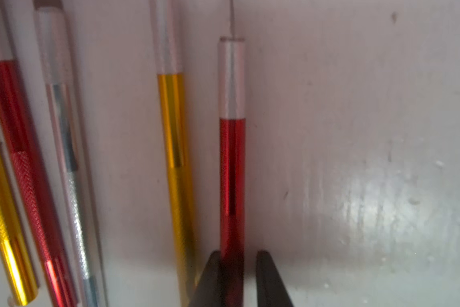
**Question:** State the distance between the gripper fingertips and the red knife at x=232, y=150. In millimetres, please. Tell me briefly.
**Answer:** Looks like 43 mm.

